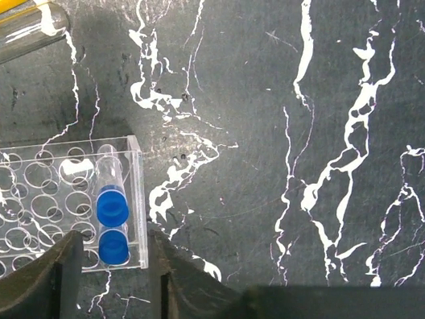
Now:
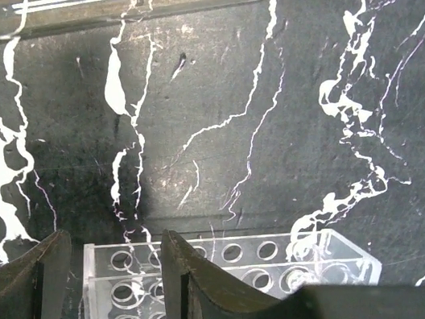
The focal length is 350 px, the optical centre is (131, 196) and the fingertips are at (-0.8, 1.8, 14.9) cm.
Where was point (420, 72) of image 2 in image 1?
[211, 61]
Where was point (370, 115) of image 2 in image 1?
[181, 101]
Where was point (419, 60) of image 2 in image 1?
[206, 52]
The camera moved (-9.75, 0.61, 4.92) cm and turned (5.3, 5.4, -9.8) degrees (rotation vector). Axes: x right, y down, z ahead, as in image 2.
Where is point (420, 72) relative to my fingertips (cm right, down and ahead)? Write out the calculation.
Match in image 1: (211, 61)
Lens distortion: small
Corrected for the turn = (211, 61) rotated by (-5.3, -5.4, 9.8) degrees = (193, 111)
Shift in x = 193 - 420 = -227 px
Pixels from centre = 193 - 131 = 62 px
Depth = (focal length * move right - pixels from centre * move ahead) / shift = (350 * (-9.75) - 62 * 4.92) / (-227) = (-3412.5 - 305.04) / (-227) = -3717.54 / (-227) = 16.4 cm
Right of the camera ~ 13.7 cm
Down from the camera ~ -5.9 cm
From the fingertips = (right, down, depth) - fingertips = (13.7, -5.9, 16.4) - (-0.8, 1.8, 14.9) = (14.5, -7.7, 1.5) cm
Is that point where the fingertips would close? no
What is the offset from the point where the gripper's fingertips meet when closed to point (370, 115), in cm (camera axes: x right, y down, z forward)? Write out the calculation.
Match in image 1: (181, 101)
Lens distortion: small
Corrected for the turn = (181, 101) rotated by (-5.3, -5.4, 9.8) degrees = (159, 142)
Shift in x = 159 - 370 = -211 px
Pixels from centre = 159 - 131 = 28 px
Depth = (focal length * move right - pixels from centre * move ahead) / shift = (350 * (-9.75) - 28 * 4.92) / (-211) = (-3412.5 - 137.76) / (-211) = -3550.26 / (-211) = 16.8 cm
Right of the camera ~ 11.6 cm
Down from the camera ~ -4.0 cm
From the fingertips = (right, down, depth) - fingertips = (11.6, -4.0, 16.8) - (-0.8, 1.8, 14.9) = (12.4, -5.8, 1.9) cm
Is that point where the fingertips would close? no
